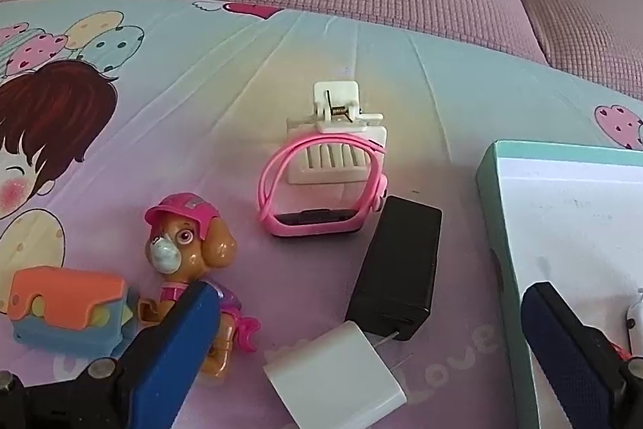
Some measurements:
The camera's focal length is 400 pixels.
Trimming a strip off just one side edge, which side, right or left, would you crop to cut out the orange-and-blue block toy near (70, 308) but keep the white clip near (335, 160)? left
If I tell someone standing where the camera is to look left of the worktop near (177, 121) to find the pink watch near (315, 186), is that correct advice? no
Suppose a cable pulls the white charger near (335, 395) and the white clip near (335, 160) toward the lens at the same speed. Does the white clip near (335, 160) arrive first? no
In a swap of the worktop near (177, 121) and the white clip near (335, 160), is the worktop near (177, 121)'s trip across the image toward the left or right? right
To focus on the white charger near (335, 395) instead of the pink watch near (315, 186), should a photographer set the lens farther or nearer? nearer
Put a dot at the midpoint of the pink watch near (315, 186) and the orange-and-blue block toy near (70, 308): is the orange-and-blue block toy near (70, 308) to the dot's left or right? left
